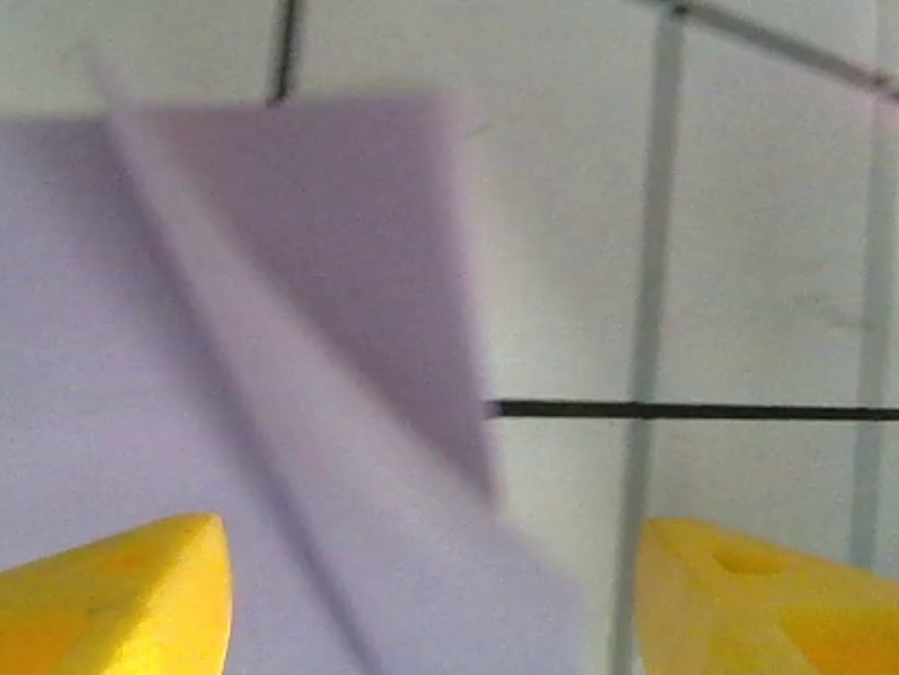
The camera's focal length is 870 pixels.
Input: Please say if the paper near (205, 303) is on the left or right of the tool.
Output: left
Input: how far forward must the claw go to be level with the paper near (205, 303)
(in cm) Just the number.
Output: 6.0
